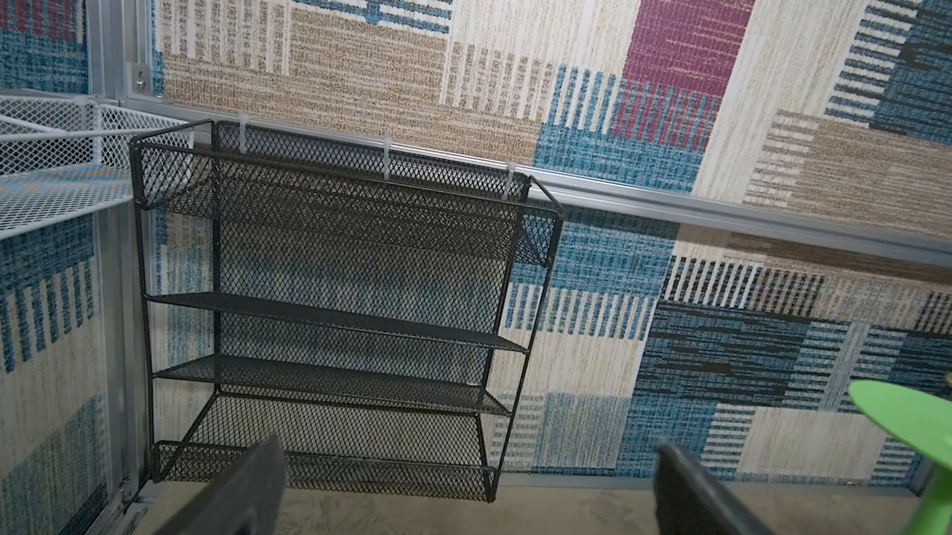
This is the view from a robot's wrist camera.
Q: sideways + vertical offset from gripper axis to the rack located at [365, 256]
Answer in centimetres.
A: 12.5 left / 15.6 down
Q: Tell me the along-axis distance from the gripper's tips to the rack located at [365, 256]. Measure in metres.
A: 0.363
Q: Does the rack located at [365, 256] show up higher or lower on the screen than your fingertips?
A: higher
